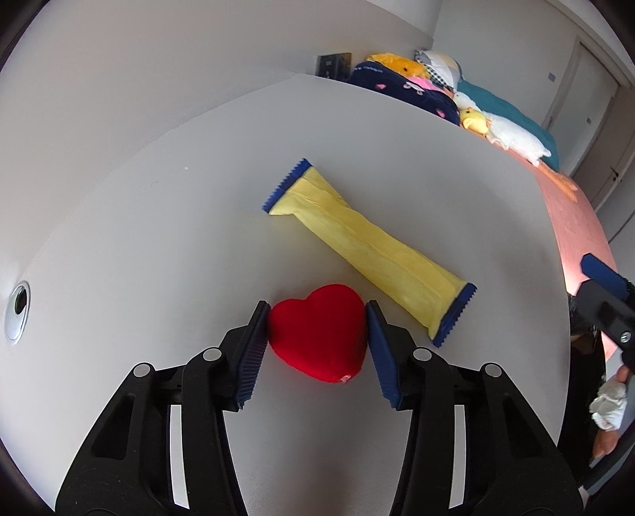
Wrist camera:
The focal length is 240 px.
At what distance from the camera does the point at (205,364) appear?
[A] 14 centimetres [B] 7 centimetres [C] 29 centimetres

[B] 7 centimetres

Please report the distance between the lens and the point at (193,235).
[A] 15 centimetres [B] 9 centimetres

[A] 15 centimetres

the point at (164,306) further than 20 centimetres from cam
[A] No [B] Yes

[A] No

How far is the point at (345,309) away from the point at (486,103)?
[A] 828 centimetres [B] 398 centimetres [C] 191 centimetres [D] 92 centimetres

[C] 191 centimetres

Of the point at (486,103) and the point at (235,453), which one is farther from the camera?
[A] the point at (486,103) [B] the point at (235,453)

[A] the point at (486,103)

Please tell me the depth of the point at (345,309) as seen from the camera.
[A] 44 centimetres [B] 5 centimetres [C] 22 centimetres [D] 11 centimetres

[D] 11 centimetres

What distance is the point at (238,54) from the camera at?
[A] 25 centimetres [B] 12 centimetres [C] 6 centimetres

[A] 25 centimetres

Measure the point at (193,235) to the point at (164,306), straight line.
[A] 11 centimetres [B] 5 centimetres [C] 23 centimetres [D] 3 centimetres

[B] 5 centimetres

